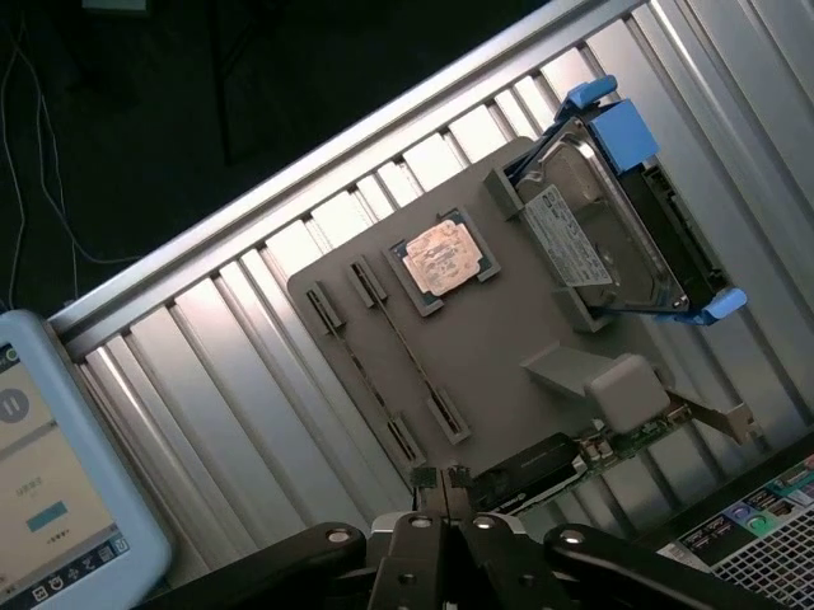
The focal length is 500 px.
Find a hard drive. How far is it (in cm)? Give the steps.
Location: (614, 235)
Opposite edges: (556, 132), (662, 312)
Size in the image = √((662 − 556)² + (312 − 132)²) = 209 px
Actual size ≈ 10.1 cm
Depth = focal length × actual size ÷ size in the image = 500 × 10.1 ÷ 209 = 24.2 cm
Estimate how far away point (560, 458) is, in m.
0.30
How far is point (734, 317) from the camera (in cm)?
37.0
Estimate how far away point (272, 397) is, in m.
0.37
